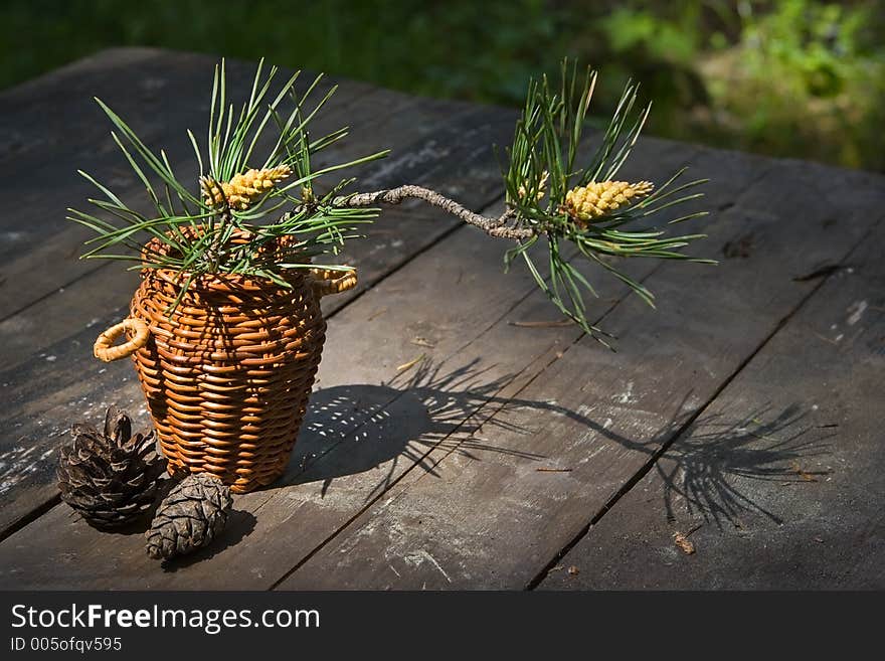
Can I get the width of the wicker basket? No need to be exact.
Around 9 cm
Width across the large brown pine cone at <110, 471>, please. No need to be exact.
Around 5 cm
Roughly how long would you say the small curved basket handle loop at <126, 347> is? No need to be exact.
Around 3 cm
